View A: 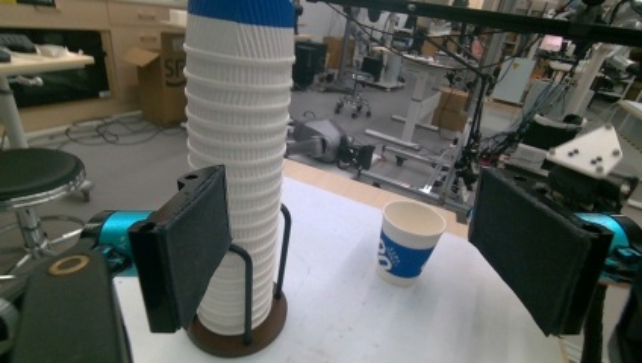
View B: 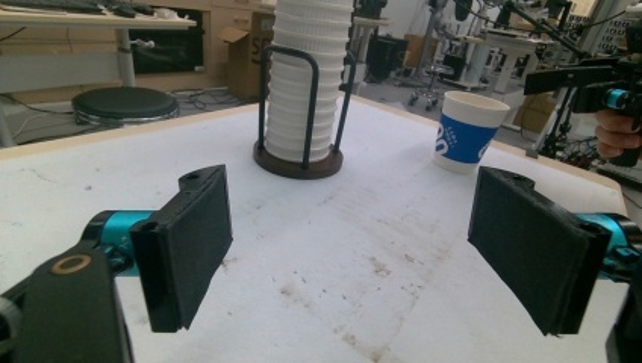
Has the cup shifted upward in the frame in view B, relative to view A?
yes

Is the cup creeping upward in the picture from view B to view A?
no

